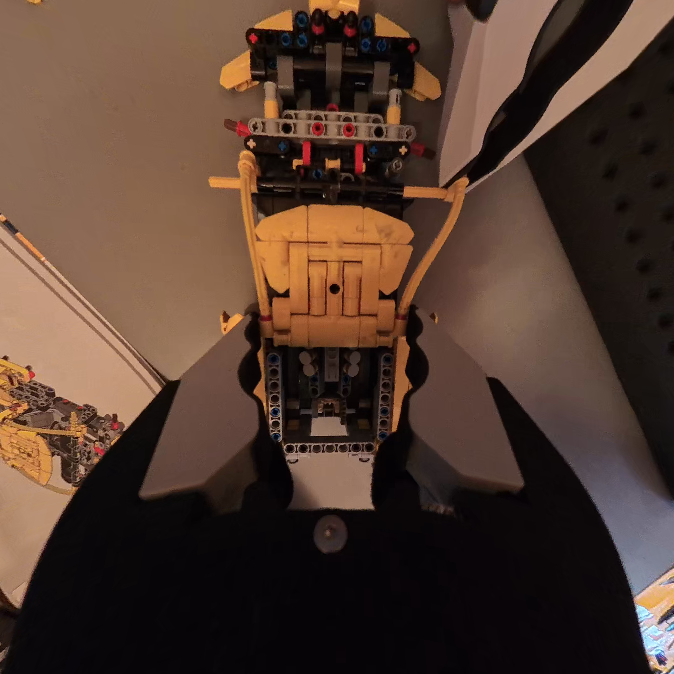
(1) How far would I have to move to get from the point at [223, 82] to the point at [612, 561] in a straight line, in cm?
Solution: around 23.7 cm
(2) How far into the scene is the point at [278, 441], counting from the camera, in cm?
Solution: around 16.7 cm
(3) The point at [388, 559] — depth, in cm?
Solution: around 4.7 cm
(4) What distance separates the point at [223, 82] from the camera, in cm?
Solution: around 15.6 cm
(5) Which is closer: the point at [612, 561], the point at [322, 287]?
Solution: the point at [612, 561]
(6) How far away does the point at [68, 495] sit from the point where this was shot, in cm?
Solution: around 20.2 cm
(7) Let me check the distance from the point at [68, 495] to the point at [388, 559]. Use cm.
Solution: around 26.5 cm
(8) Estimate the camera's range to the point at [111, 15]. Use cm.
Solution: around 15.2 cm
